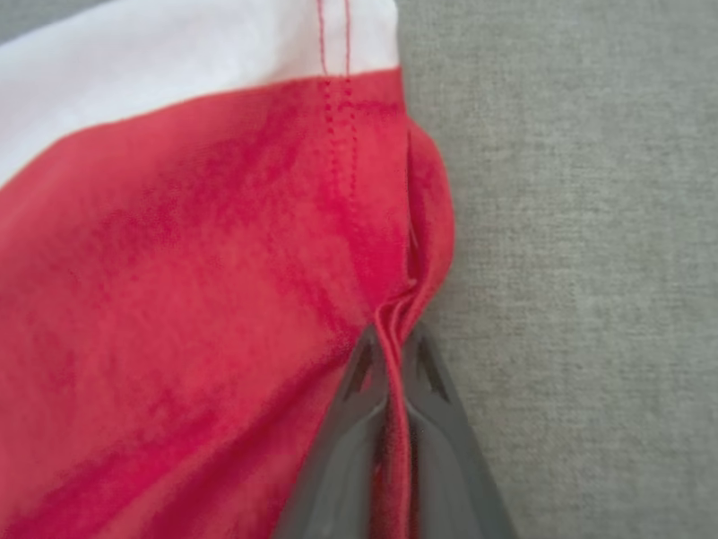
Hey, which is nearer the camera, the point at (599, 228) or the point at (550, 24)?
The point at (599, 228)
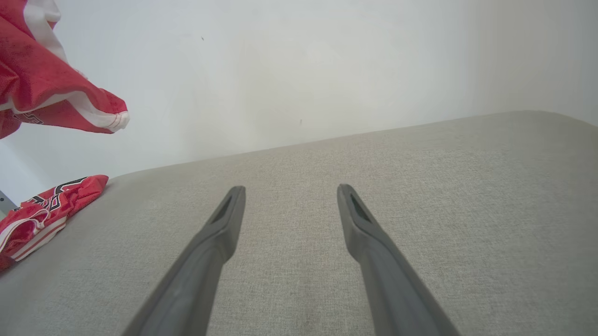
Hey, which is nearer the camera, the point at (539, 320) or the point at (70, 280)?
The point at (539, 320)
